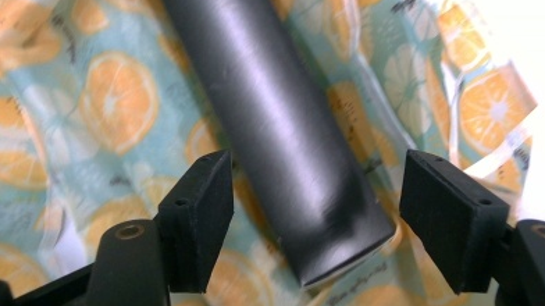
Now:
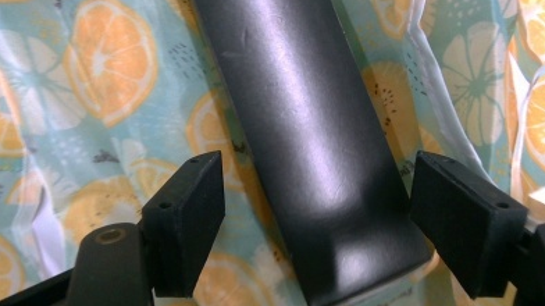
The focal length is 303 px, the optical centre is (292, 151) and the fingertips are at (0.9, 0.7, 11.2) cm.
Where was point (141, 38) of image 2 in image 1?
[143, 81]
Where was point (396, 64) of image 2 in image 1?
[351, 82]
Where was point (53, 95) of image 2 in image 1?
[74, 133]
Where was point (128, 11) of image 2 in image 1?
[132, 61]
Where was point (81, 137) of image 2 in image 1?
[98, 165]
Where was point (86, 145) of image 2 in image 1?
[103, 171]
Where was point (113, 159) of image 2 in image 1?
[125, 181]
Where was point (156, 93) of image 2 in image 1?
[158, 123]
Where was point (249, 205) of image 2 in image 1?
[243, 209]
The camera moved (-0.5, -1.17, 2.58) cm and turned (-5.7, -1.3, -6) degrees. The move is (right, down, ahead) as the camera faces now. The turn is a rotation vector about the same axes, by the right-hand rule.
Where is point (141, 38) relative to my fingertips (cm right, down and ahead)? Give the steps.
In image 1: (143, 81)
Lens distortion: small
Without the rotation = (143, 81) rotated by (5.7, 1.3, 6) degrees = (157, 34)
Disparity in x = 157 − 141 = 16 px
Pixels from centre = 157 − 292 = -135 px
Depth = (focal length × move right − pixels from centre × move ahead) / disparity = (303 × (-0.5) − (-135) × 2.58) / 16 = (-151.5 − (-348.3)) / 16 = 196.8 / 16 = 12.3 cm
Right of the camera = (x − centre x) × depth / focal length = (141 − 292) × 12.3 / 303 = -6.1 cm
Down from the camera = (y − centre y) × depth / focal length = (38 − 151) × 12.3 / 303 = -4.6 cm
Offset = (right, down, depth) − fingertips = (-6.1, -4.6, 12.3) − (0.9, 0.7, 11.2) = (-7.0, -5.3, 1.1) cm
Between the fingers? no
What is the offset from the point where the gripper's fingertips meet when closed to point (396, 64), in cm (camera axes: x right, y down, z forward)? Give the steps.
In image 1: (351, 82)
Lens distortion: small
Without the rotation = (351, 82) rotated by (5.7, 1.3, 6) degrees = (369, 56)
Disparity in x = 369 − 396 = -27 px
Pixels from centre = 369 − 292 = 77 px
Depth = (focal length × move right − pixels from centre × move ahead) / disparity = (303 × (-0.5) − 77 × 2.58) / (-27) = (-151.5 − 198.66) / (-27) = -350.16 / (-27) = 13.0 cm
Right of the camera = (x − centre x) × depth / focal length = (396 − 292) × 13.0 / 303 = 4.5 cm
Down from the camera = (y − centre y) × depth / focal length = (64 − 151) × 13.0 / 303 = -3.7 cm
Offset = (right, down, depth) − fingertips = (4.5, -3.7, 13.0) − (0.9, 0.7, 11.2) = (3.6, -4.4, 1.8) cm
Between the fingers? no
